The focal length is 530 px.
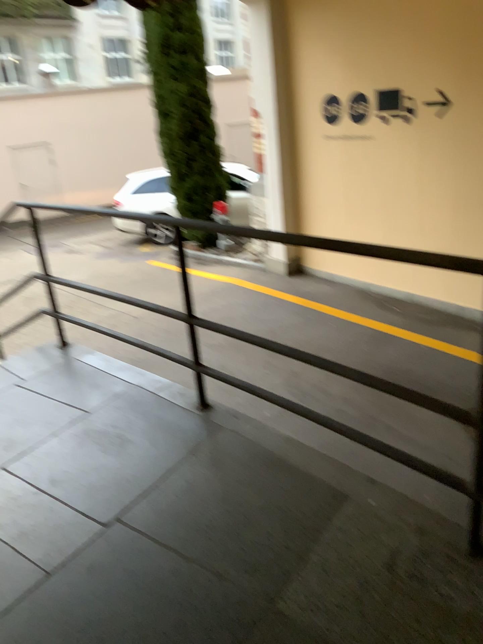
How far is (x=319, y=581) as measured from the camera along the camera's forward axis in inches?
63.6

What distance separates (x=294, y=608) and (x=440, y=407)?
0.72 metres

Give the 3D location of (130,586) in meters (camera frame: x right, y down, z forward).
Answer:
(-0.34, 0.85, 1.67)

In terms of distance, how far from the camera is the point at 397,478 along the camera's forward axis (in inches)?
124

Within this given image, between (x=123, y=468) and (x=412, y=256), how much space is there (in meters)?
1.47

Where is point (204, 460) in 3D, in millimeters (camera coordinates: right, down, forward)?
(-153, 609, 2230)

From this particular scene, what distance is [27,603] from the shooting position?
165 centimetres

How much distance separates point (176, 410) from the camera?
2602mm

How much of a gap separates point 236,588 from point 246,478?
0.52m

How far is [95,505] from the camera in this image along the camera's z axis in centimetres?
203

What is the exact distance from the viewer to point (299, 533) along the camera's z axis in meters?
1.81

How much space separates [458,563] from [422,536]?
0.46 feet

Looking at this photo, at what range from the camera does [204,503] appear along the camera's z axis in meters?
1.99

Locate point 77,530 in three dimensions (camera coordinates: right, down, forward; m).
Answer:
(-0.58, 0.78, 1.92)

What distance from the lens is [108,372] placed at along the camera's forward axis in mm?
3062

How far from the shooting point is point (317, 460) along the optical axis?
2.20m

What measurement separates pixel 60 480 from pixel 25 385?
38.6 inches
